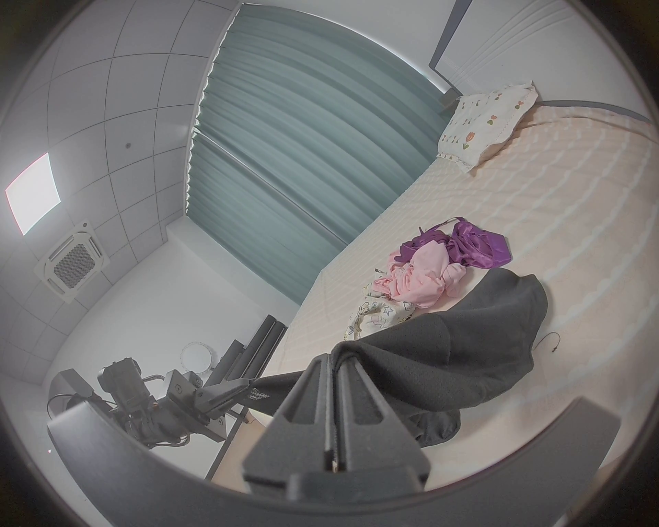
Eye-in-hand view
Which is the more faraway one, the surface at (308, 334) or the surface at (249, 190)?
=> The surface at (249, 190).
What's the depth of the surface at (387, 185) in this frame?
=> Roughly 1.52 meters.
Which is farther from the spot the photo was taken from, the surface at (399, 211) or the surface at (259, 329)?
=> The surface at (259, 329).
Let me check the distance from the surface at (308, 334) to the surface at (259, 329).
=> Roughly 2.02 meters.
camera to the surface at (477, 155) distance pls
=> Roughly 0.45 meters.
